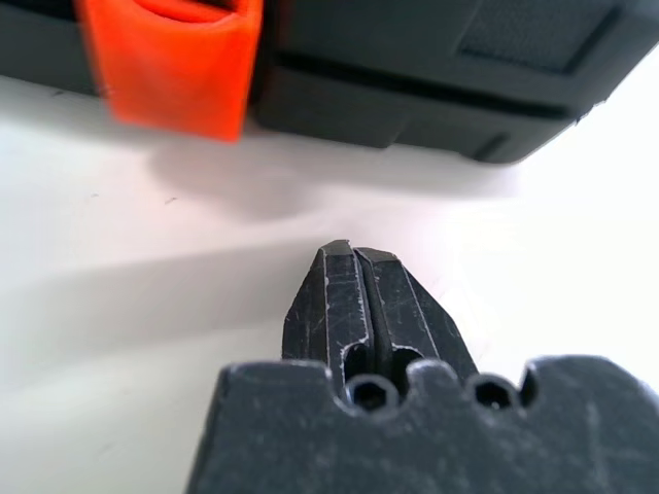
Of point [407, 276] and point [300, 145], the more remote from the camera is point [300, 145].
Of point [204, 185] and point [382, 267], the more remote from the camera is point [204, 185].
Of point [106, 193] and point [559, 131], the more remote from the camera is point [559, 131].
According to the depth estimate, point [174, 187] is 102 mm from the camera.
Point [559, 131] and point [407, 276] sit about 79 mm from each other.
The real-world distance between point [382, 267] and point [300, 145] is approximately 54 mm.
